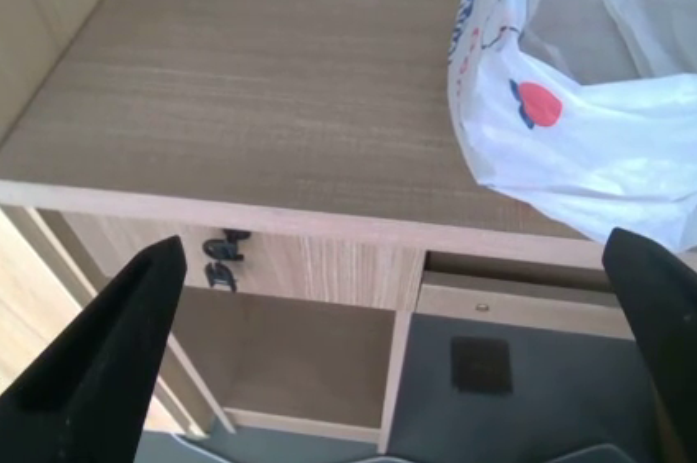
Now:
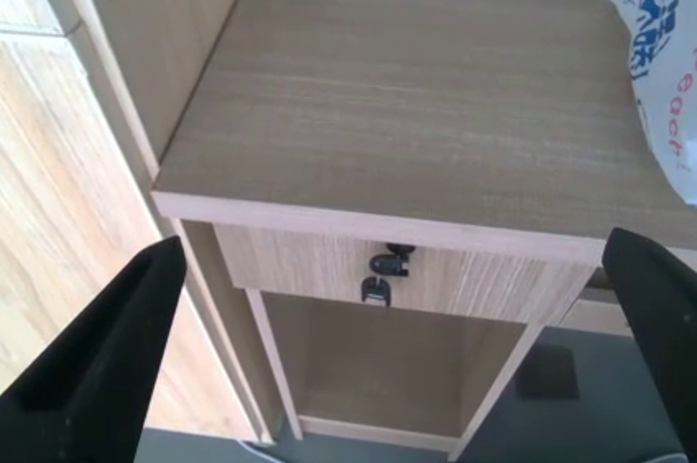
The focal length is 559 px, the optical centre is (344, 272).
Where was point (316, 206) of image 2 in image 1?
[135, 190]
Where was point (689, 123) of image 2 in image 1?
[464, 104]
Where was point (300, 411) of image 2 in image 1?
[224, 403]
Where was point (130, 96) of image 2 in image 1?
out of view
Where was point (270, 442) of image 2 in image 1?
[202, 435]
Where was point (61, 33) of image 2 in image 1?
out of view
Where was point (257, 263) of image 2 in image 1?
[114, 250]
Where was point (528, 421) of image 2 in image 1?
[461, 413]
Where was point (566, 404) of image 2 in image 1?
[499, 397]
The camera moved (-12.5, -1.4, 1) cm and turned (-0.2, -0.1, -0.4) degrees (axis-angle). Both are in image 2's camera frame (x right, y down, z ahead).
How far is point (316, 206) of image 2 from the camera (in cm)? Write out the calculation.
Match in image 1: (135, 190)
Lens distortion: small
Corrected for the turn = (135, 190) rotated by (0.2, 0.1, 0.4) degrees = (137, 187)
Shift in x = 137 - 316 = -179 px
Pixels from centre = 137 - 344 = -207 px
Depth = (focal length * move right - pixels from centre * move ahead) / shift = (559 * (-12.5) - (-207) * 1) / (-179) = (-6987.5 - (-207)) / (-179) = -6780.5 / (-179) = 37.9 cm
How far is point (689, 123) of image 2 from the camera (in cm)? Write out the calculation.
Match in image 1: (464, 104)
Lens distortion: small
Corrected for the turn = (464, 104) rotated by (0.2, 0.1, 0.4) degrees = (466, 103)
Shift in x = 466 - 689 = -223 px
Pixels from centre = 466 - 344 = 122 px
Depth = (focal length * move right - pixels from centre * move ahead) / shift = (559 * (-12.5) - 122 * 1) / (-223) = (-6987.5 - 122) / (-223) = -7109.5 / (-223) = 31.9 cm
